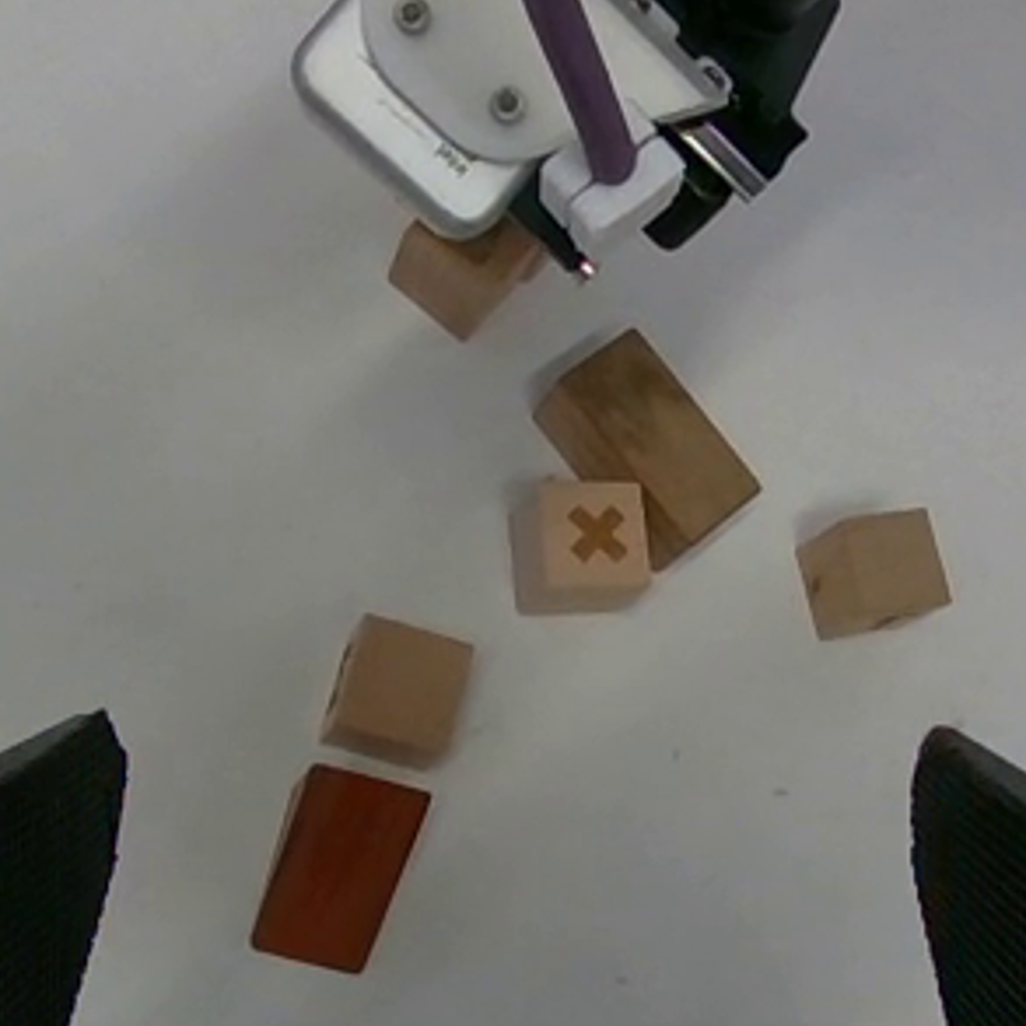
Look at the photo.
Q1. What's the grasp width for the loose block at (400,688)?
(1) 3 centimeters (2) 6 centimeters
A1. 1

